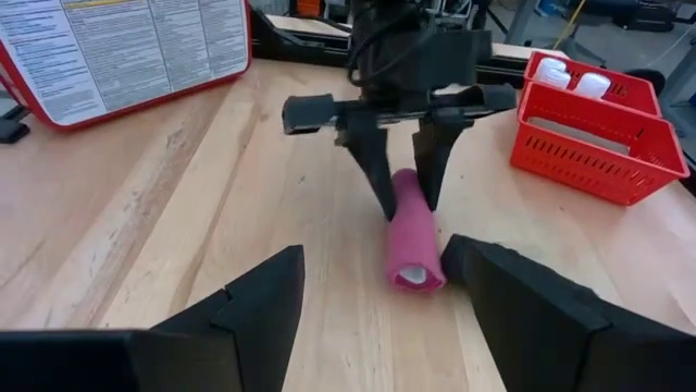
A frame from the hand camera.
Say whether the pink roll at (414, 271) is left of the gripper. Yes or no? no
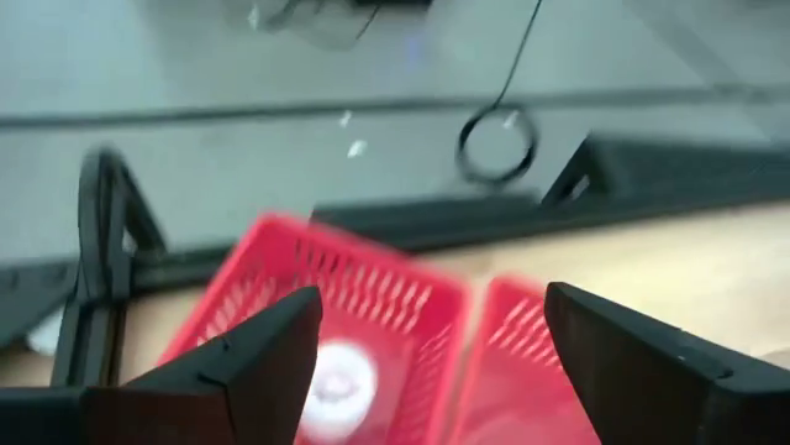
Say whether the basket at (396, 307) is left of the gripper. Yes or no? yes
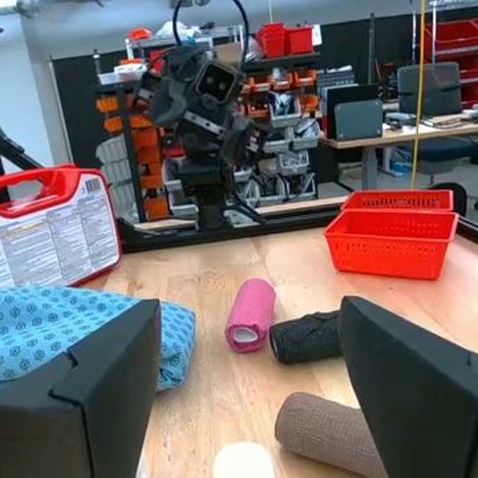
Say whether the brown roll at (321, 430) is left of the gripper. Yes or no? no
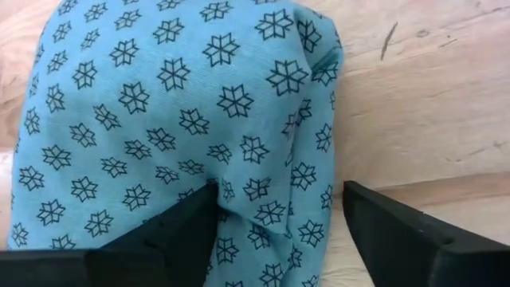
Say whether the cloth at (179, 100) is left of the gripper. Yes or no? yes
